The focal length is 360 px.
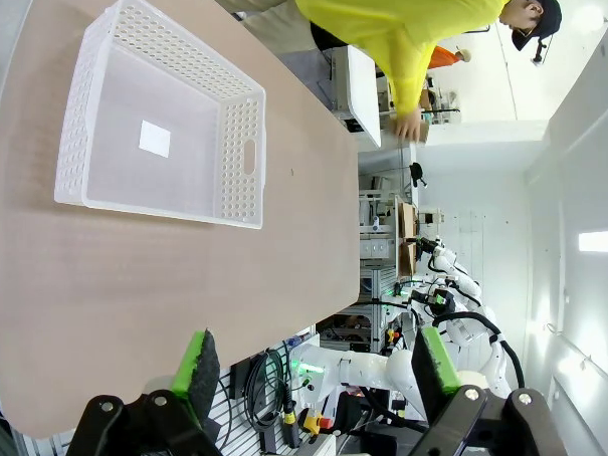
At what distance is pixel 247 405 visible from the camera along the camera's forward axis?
0.810 m

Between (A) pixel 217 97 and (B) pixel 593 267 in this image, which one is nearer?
(A) pixel 217 97

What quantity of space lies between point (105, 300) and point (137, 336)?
0.063 metres

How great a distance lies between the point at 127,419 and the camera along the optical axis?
89mm

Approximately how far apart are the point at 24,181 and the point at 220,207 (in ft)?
0.981

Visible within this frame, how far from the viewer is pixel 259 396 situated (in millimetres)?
865

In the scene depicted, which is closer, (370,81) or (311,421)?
(311,421)

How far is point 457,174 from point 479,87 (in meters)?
1.212

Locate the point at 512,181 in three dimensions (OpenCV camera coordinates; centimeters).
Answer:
(277.7, -64.0, 430.2)

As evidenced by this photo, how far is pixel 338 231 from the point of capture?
41.29 inches

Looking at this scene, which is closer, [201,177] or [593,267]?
[201,177]

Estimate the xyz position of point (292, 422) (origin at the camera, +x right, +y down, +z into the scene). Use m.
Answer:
(-0.035, 0.597, 1.011)

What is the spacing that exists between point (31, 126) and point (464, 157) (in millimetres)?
4636

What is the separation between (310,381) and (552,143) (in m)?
3.982

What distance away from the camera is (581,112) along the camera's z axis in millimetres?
2601

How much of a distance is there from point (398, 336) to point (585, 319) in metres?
1.837

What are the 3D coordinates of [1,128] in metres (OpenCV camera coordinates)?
(-0.263, -0.089, 0.229)

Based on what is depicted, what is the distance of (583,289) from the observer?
8.660 feet

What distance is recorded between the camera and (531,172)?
13.829ft

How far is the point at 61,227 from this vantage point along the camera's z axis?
0.296 metres

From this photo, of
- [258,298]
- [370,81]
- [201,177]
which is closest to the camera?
[201,177]

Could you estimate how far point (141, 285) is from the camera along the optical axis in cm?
39.0

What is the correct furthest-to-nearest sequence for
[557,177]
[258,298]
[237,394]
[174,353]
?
[557,177], [237,394], [258,298], [174,353]
